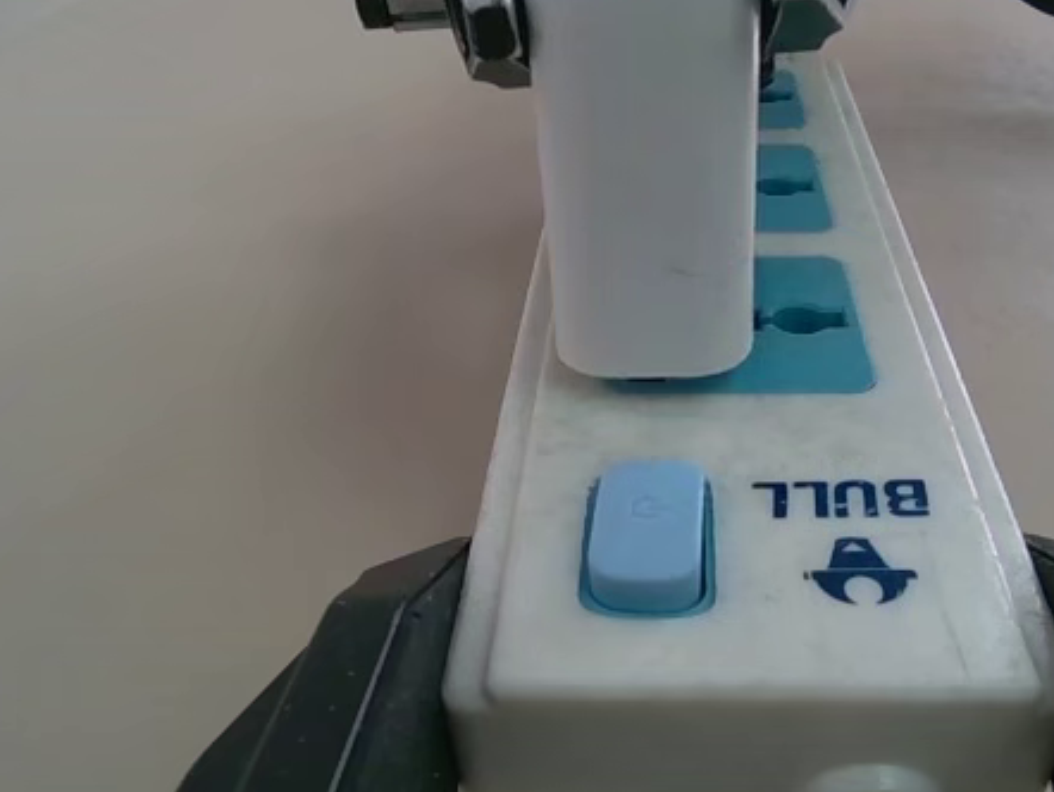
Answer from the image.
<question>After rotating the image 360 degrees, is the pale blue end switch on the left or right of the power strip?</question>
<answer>left</answer>
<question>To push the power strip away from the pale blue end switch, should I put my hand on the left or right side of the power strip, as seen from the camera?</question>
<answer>left</answer>
